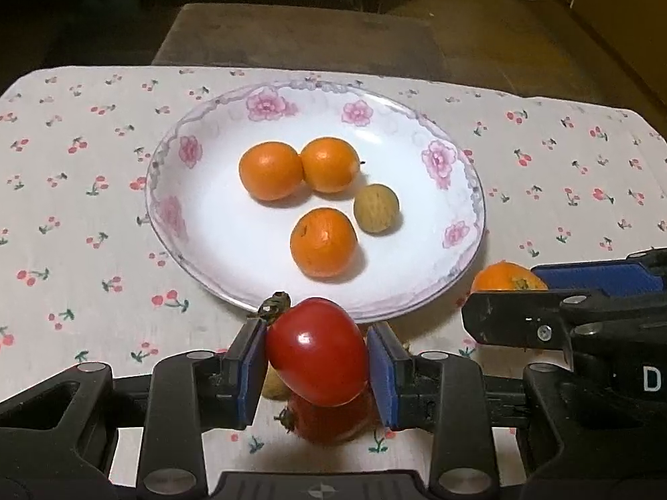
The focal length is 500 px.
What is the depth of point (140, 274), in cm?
25.3
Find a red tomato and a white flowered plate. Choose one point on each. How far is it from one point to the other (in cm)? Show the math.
Red tomato: at (316, 348), depth ~ 14.4 cm
White flowered plate: at (230, 239), depth ~ 26.6 cm
Offset in the image plane ~ 5.4 cm
Depth offset = 26.6 - 14.4 = 12.2 cm
Total distance = sqrt(offset in the image plane**2 + depth offset**2) = sqrt(5.4**2 + 12.2**2) = 13.3 cm
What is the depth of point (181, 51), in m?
0.432
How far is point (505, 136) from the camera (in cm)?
36.4
